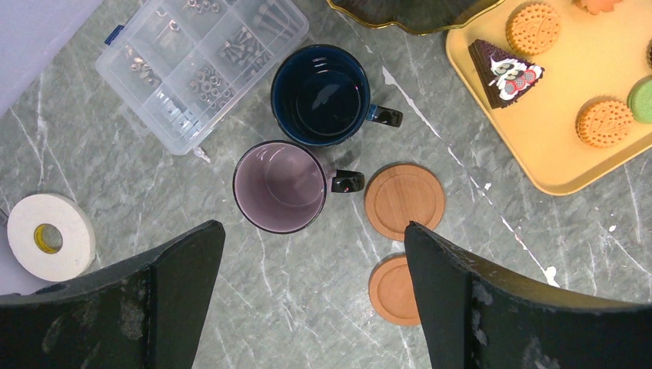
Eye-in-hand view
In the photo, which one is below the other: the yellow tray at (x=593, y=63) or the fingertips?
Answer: the fingertips
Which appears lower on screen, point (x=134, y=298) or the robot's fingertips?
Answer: point (x=134, y=298)
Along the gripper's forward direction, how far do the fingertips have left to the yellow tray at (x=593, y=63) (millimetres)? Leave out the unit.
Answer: 231
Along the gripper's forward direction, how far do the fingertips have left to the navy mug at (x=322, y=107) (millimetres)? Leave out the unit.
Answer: 224
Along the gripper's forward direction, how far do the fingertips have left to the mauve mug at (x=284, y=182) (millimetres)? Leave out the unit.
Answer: 169
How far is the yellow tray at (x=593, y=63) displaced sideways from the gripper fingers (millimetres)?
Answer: 278 to the right
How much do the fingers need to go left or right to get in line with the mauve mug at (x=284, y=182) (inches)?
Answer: 1.7 to the left
